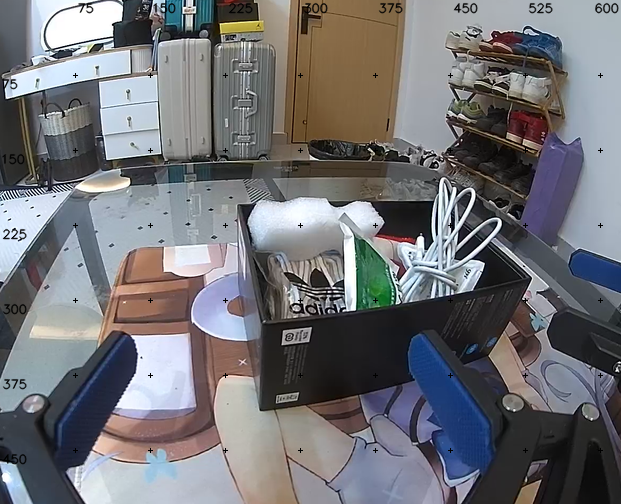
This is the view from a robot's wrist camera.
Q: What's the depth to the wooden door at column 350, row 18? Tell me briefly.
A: That's 197cm.
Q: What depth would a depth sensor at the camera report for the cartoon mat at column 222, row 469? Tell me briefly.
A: 13cm from the camera.
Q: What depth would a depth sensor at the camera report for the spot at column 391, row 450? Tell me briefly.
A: Roughly 15cm.
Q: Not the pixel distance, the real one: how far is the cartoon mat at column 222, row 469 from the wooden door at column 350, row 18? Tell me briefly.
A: 262cm or so.
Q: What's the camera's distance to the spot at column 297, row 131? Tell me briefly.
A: Maybe 237cm.
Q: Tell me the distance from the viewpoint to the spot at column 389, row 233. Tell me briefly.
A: The depth is 27cm.
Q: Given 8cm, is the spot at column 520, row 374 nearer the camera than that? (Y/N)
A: N
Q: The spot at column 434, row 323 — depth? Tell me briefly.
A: Its depth is about 16cm.
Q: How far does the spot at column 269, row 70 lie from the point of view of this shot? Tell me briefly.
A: It's roughly 158cm from the lens.
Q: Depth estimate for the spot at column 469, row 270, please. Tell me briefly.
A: Roughly 21cm from the viewpoint.
